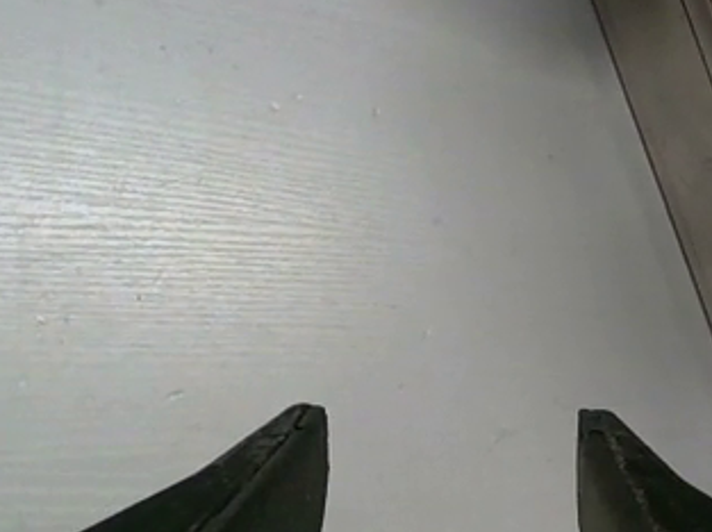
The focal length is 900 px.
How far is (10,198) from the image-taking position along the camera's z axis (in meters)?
0.35

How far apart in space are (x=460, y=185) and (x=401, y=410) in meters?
0.11

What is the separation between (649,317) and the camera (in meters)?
0.44

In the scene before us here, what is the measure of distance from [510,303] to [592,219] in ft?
0.21

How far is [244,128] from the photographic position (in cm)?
38.1

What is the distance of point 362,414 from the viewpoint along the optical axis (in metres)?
0.38

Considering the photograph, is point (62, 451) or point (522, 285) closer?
point (62, 451)

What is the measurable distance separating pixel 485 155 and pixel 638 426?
153 millimetres

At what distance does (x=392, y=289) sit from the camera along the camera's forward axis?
0.39 metres

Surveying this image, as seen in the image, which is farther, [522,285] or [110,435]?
[522,285]

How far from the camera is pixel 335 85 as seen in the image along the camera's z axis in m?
0.40

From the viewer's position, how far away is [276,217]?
38.0 centimetres

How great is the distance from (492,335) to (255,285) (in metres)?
0.11

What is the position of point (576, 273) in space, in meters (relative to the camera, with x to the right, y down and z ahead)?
(0.107, 0.004, 0.426)

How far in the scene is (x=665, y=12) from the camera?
426 mm

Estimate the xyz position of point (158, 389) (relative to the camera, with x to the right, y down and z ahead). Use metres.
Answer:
(-0.075, 0.048, 0.355)

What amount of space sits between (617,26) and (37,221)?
0.940ft

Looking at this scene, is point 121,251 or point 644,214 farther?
point 644,214

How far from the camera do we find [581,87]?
0.44 meters

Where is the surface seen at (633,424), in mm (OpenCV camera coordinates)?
(137, 78, 425)

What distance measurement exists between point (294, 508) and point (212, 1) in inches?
11.85

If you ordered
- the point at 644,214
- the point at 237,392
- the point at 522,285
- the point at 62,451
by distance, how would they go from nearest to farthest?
the point at 62,451 → the point at 237,392 → the point at 522,285 → the point at 644,214

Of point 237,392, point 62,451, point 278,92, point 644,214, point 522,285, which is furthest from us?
point 644,214
